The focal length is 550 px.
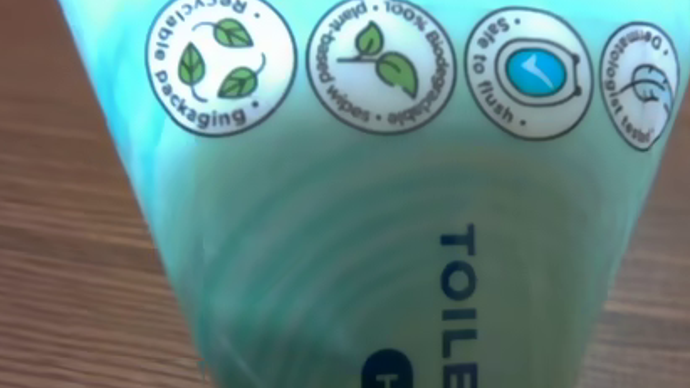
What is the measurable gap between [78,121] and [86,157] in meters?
0.017

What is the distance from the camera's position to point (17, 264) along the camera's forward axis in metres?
0.239

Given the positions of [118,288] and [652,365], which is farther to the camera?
[118,288]

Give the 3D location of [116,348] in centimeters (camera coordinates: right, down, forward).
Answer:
(-8.9, 6.2, 22.4)

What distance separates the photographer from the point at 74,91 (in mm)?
254

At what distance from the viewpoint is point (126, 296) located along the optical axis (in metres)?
0.229

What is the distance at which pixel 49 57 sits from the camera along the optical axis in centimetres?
25.9

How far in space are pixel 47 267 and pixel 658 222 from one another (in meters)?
0.248

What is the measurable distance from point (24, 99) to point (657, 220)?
271 mm

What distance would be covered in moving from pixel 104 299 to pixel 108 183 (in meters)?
0.048

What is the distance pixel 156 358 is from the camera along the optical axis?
22.1 cm

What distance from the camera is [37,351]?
22.9 centimetres

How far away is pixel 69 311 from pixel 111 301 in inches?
0.69

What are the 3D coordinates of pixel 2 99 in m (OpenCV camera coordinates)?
(-0.146, -0.040, 0.258)

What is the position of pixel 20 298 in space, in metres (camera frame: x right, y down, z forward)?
(-0.130, 0.043, 0.235)

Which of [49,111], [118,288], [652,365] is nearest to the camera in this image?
[652,365]

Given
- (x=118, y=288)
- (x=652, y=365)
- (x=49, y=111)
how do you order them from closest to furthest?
(x=652, y=365)
(x=118, y=288)
(x=49, y=111)

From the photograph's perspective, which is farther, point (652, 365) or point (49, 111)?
point (49, 111)

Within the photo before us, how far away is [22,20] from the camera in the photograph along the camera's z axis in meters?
0.266

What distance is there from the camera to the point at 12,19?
0.875 feet

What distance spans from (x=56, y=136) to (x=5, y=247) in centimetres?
5.0

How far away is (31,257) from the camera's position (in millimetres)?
239
